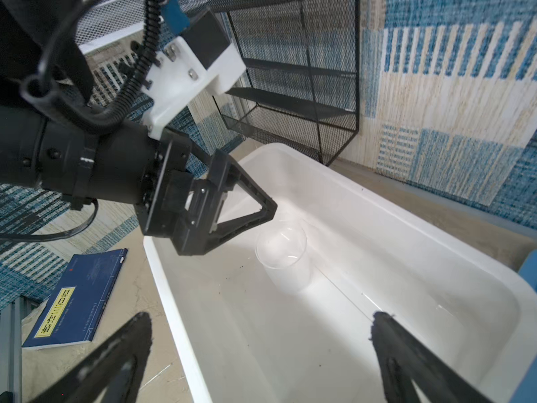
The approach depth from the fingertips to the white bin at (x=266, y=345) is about 14.5 cm.
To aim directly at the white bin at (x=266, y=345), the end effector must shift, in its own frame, down.
